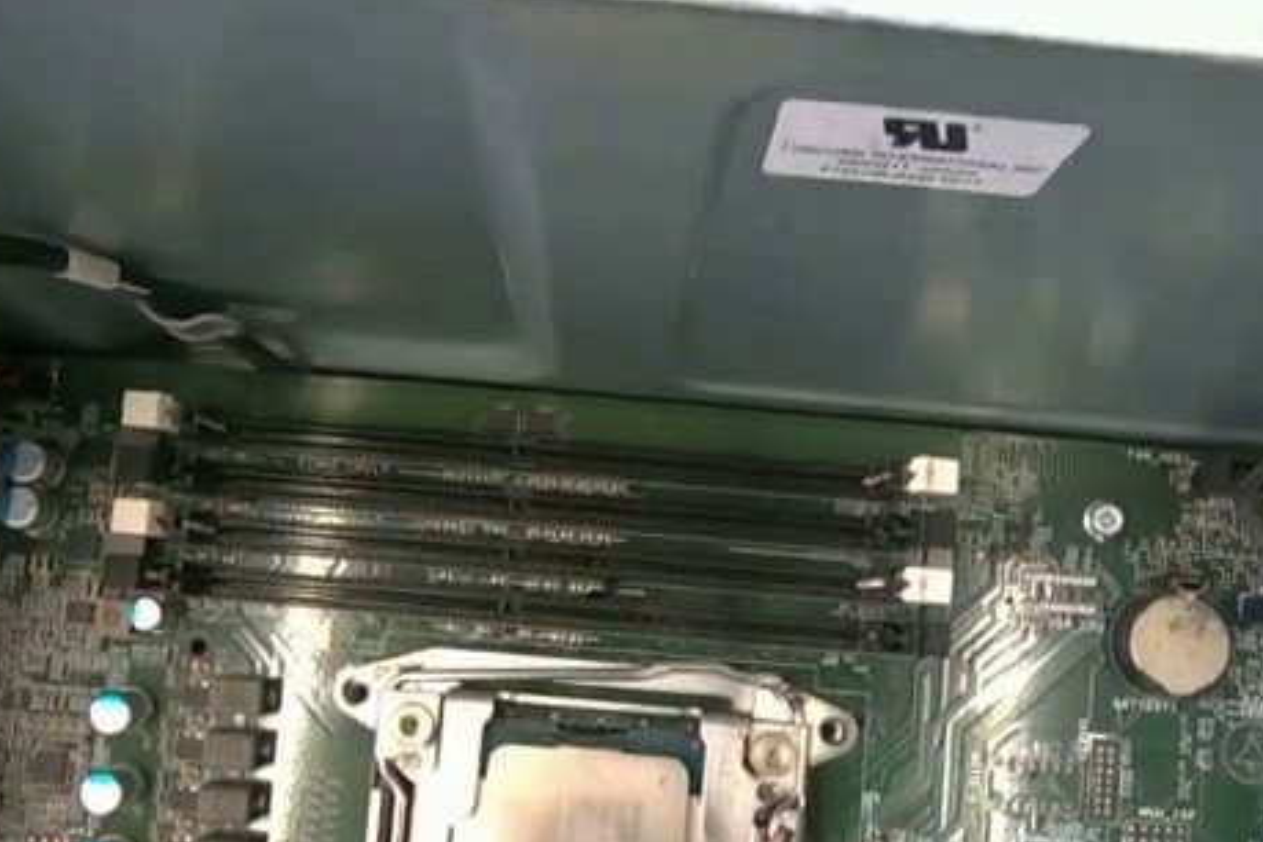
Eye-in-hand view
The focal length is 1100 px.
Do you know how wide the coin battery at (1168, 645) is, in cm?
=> ~2.3 cm
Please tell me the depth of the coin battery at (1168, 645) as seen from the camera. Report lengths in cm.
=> ~21.2 cm
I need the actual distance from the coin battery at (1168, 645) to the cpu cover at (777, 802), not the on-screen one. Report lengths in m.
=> ~0.082 m
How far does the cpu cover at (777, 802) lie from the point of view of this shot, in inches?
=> ~8.3 in
